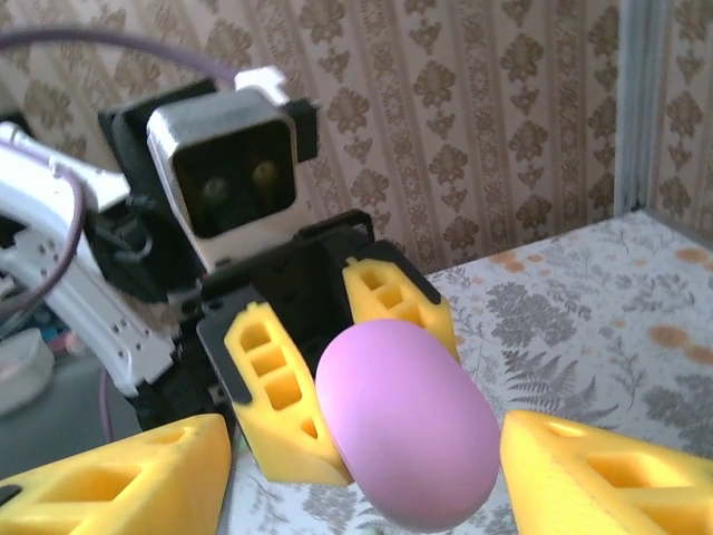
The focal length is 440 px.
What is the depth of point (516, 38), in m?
0.662
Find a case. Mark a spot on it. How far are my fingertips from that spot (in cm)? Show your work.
Where the fingertips would meet: pixel (365, 432), depth ≈ 9.3 cm
Case: pixel (407, 435), depth ≈ 11.2 cm
Ahead = object depth - fingertip depth = 11.2 - 9.3 = 1.9 cm
Right of the fingertips ≈ 1.1 cm
Down from the fingertips ≈ 0.8 cm
Total distance = √(ahead² + right² + down²) = √(1.9² + 1.1² + 0.8²) = 2.3 cm
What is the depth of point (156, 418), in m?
0.480
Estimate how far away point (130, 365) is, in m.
0.454
